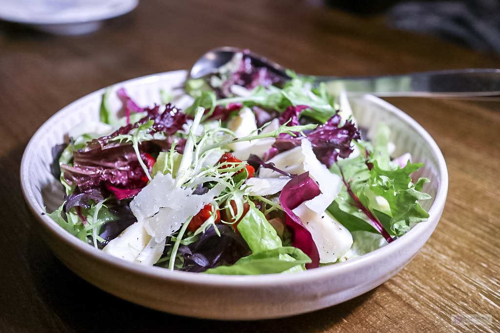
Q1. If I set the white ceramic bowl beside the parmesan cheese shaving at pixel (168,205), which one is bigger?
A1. white ceramic bowl

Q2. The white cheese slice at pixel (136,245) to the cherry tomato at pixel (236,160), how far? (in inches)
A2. 3.0

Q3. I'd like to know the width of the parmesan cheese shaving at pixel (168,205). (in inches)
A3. 1.2

